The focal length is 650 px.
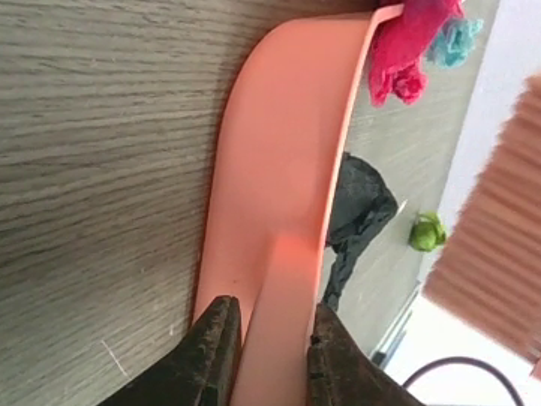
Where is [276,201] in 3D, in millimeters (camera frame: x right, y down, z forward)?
(2, 0, 162)

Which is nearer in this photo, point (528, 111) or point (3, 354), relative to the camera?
point (3, 354)

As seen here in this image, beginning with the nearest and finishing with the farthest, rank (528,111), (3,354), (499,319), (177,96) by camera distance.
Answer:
1. (3,354)
2. (177,96)
3. (528,111)
4. (499,319)

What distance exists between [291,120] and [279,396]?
0.078 m

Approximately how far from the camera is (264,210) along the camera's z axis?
0.163 m

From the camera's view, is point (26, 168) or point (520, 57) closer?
point (26, 168)

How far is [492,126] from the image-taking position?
75.3 centimetres

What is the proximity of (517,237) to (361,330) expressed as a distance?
9.35 inches

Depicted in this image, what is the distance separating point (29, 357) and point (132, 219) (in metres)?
0.037

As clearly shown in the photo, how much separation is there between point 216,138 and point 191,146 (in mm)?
13

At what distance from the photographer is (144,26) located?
0.423 feet

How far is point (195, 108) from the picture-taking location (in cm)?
15.7

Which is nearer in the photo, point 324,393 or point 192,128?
point 324,393

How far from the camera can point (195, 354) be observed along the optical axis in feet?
0.347

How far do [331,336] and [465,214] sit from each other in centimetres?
18.8

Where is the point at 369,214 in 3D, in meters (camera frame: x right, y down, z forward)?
(0.040, 0.005, 0.264)

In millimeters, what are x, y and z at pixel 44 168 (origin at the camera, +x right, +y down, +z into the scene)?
(-39, -6, 113)

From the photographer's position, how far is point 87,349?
0.141m

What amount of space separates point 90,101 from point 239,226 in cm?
5.9

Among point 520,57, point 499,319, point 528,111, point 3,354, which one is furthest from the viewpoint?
point 520,57

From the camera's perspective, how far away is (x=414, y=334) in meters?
0.847

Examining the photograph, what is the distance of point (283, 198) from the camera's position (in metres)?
0.161

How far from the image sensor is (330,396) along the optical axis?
8.8 centimetres
